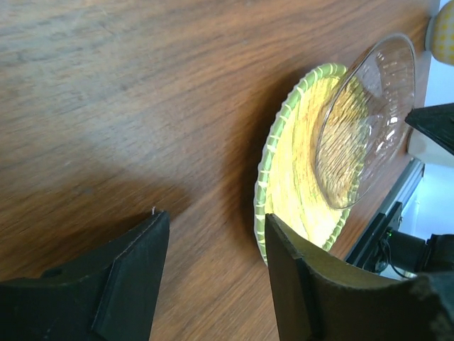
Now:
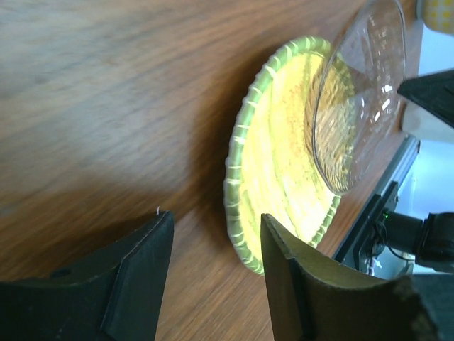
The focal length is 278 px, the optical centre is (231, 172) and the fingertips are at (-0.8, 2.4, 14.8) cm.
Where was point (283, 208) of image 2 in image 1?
[298, 215]
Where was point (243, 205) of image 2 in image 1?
[267, 207]
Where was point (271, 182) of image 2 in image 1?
[290, 189]
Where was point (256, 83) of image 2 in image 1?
[287, 101]
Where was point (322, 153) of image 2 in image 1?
[325, 171]
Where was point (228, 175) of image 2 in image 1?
[259, 178]
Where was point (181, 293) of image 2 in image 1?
[206, 283]
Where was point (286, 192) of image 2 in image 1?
[302, 200]
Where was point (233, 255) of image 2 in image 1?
[253, 253]
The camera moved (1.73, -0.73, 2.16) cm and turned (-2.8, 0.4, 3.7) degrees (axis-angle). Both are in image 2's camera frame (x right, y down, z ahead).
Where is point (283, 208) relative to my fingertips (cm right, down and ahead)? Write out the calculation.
Match in image 1: (298, 215)
Lens distortion: small
With the camera's turn undone = (298, 215) rotated by (2.8, -0.4, -3.7) degrees = (298, 197)
Parallax in x = 298 - 283 = 15 px
Pixels from centre = 298 - 231 = 67 px
Depth = (focal length * move right - pixels from centre * move ahead) / parallax = (278 * 1.73 - 67 * 2.16) / 15 = (480.94 - 144.72) / 15 = 336.22 / 15 = 22.4 cm
Right of the camera = (x - centre x) * depth / focal length = (283 - 231) * 22.4 / 278 = 4.2 cm
Down from the camera = (y - centre y) * depth / focal length = (208 - 172) * 22.4 / 278 = 2.9 cm
From the fingertips = (right, down, depth) - fingertips = (4.2, 2.9, 22.4) - (-0.8, 2.4, 14.8) = (5.0, 0.5, 7.6) cm
Between the fingers? no
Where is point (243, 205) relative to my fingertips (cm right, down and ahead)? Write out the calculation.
Match in image 1: (267, 207)
Lens distortion: small
With the camera's turn undone = (267, 207) rotated by (2.8, -0.4, -3.7) degrees = (267, 191)
Parallax in x = 267 - 243 = 24 px
Pixels from centre = 267 - 231 = 36 px
Depth = (focal length * move right - pixels from centre * move ahead) / parallax = (278 * 1.73 - 36 * 2.16) / 24 = (480.94 - 77.76) / 24 = 403.18 / 24 = 16.8 cm
Right of the camera = (x - centre x) * depth / focal length = (243 - 231) * 16.8 / 278 = 0.7 cm
Down from the camera = (y - centre y) * depth / focal length = (205 - 172) * 16.8 / 278 = 2.0 cm
From the fingertips = (right, down, depth) - fingertips = (0.7, 2.0, 16.8) - (-0.8, 2.4, 14.8) = (1.5, -0.4, 2.0) cm
Between the fingers? no
